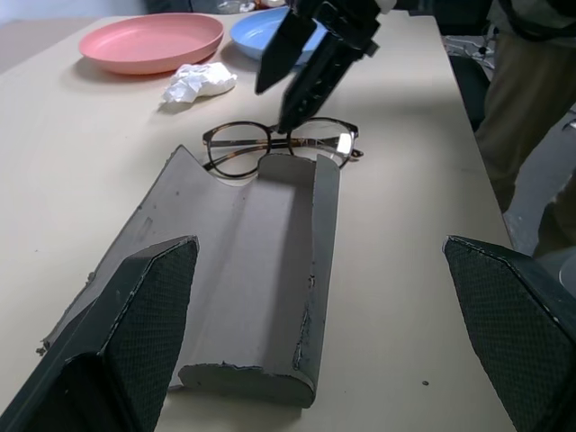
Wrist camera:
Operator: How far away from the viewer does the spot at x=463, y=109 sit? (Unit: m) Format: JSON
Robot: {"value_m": 0.341}
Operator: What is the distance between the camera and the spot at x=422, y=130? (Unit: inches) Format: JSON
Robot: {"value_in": 12.5}
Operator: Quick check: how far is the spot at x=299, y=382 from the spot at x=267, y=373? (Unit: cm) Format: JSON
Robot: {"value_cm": 1.3}
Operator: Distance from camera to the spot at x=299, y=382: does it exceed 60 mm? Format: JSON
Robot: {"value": true}
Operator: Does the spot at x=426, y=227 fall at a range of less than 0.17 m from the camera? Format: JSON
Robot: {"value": false}
